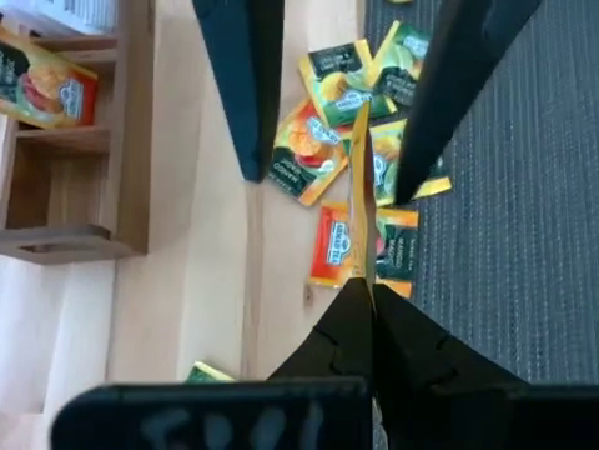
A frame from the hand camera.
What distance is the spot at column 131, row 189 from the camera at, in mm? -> 300
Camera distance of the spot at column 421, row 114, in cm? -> 8.3
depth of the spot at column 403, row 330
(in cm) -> 7.5
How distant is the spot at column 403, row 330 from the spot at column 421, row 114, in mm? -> 44
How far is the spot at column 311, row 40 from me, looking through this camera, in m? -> 0.362
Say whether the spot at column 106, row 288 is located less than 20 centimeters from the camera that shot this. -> no
